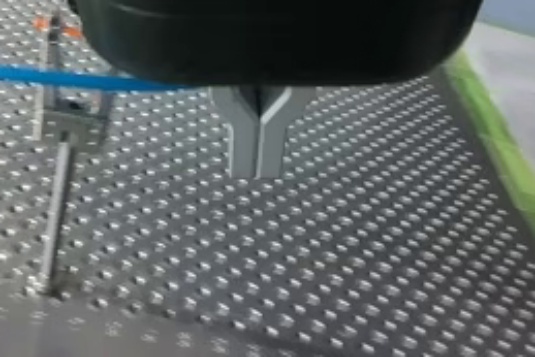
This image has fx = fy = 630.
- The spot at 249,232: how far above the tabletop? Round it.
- It's 0 centimetres up.
